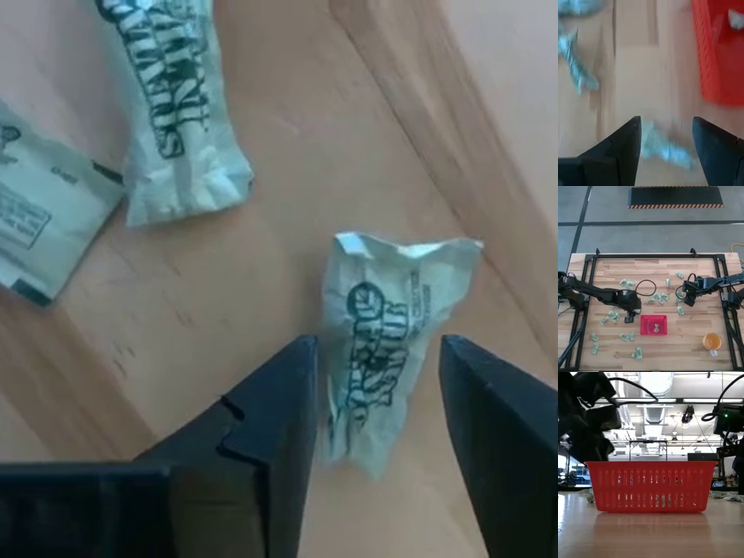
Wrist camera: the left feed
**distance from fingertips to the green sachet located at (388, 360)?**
~0.2 centimeters

